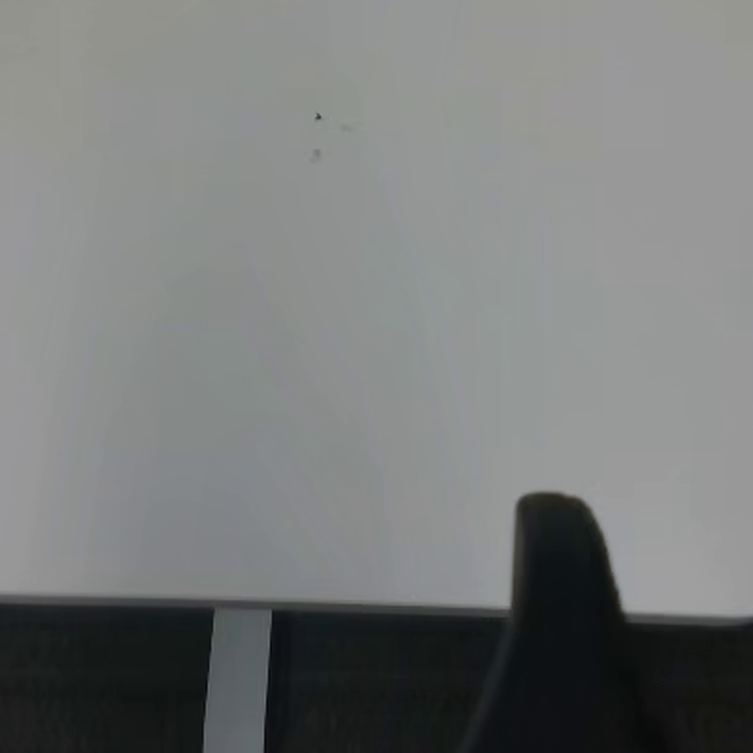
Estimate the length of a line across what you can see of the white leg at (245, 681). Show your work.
Physical size ≈ 6.2 cm
Edge pixels: (208, 679), (267, 683)
Size in pixels = sqrt((267 - 208)^2 + (683 - 679)^2) = 59 px
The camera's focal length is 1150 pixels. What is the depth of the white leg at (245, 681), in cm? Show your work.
Depth = focal length * physical size / size in pixels = 1150 * 6.2 / 59 = 120.8 cm
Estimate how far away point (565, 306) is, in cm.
51.0
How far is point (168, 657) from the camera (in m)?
1.257
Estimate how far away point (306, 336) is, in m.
0.502
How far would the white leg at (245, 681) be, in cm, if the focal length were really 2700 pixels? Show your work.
Depth = focal length * physical size / size in pixels = 2700 * 6.2 / 59 = 283.7 cm
